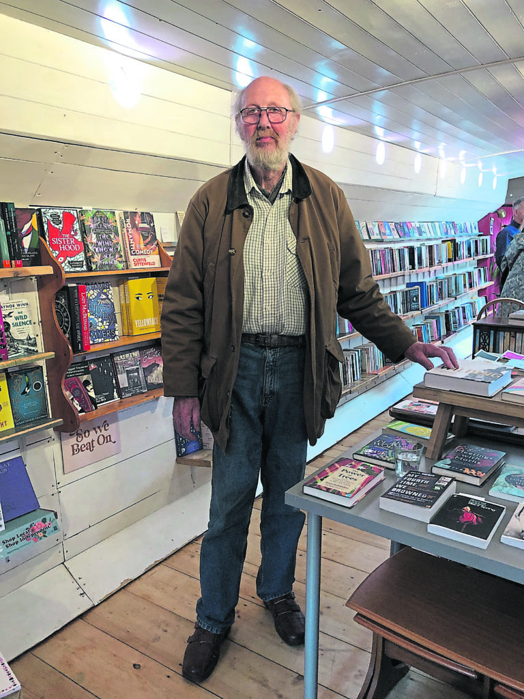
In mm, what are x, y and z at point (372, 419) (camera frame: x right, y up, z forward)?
(922, -582, 4492)

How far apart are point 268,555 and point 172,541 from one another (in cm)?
78

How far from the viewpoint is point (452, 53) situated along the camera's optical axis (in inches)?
95.1

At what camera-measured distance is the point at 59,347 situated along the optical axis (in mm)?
2088

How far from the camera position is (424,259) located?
527 centimetres

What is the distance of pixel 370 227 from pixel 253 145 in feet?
9.97

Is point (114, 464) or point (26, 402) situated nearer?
point (26, 402)

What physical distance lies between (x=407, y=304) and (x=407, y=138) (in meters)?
1.52

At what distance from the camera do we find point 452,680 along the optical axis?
149cm

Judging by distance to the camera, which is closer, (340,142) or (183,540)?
(183,540)

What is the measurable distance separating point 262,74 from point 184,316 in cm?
144

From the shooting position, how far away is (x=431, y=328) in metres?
5.45

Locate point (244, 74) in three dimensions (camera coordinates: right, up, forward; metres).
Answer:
(-0.08, 1.23, 2.41)

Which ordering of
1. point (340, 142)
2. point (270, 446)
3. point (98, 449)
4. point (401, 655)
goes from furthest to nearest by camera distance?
1. point (340, 142)
2. point (98, 449)
3. point (270, 446)
4. point (401, 655)

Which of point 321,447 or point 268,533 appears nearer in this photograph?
point 268,533

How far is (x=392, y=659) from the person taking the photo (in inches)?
65.4

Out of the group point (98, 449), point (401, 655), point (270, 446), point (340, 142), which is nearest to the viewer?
point (401, 655)

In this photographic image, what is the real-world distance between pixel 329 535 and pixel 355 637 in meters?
0.70

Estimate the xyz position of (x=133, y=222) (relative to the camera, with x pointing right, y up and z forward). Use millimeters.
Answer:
(-586, 577, 2461)

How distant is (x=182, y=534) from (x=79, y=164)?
5.67 feet

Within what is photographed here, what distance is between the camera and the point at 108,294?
2393 mm

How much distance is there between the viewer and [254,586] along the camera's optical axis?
2.26m

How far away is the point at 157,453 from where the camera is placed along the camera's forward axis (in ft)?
8.86
